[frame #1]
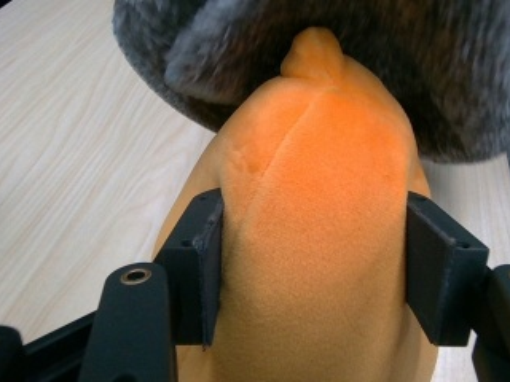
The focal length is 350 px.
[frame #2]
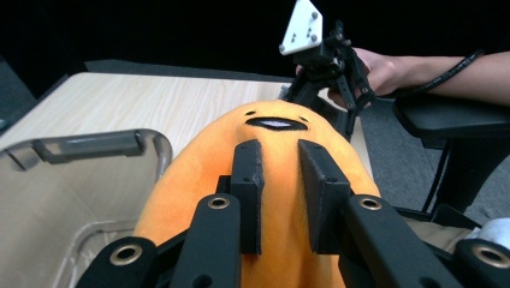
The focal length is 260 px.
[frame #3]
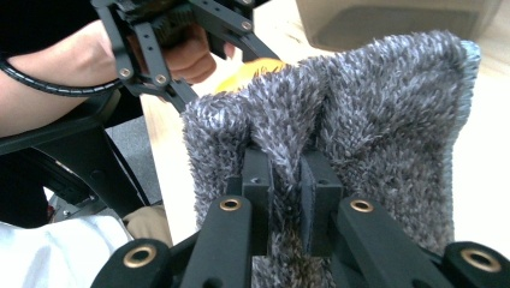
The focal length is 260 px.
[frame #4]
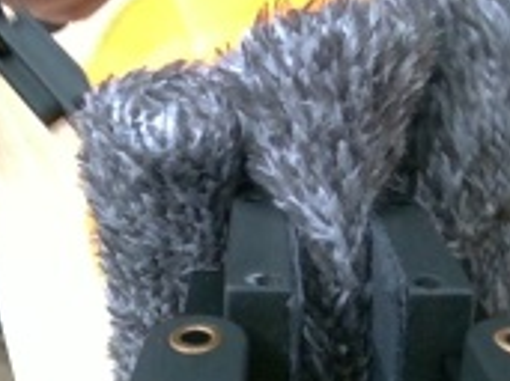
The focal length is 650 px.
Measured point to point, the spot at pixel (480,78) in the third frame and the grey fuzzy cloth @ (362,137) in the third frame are 26 centimeters apart.
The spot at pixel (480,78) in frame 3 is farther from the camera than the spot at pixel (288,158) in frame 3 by 17 centimeters.
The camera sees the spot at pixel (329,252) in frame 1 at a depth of 8 centimeters.
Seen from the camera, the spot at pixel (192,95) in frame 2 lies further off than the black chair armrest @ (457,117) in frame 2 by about 15 centimeters.
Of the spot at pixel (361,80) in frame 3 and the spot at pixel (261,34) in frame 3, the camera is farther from the spot at pixel (261,34) in frame 3.
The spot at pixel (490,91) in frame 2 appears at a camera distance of 36 centimeters.
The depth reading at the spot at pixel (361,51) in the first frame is 12 centimeters.
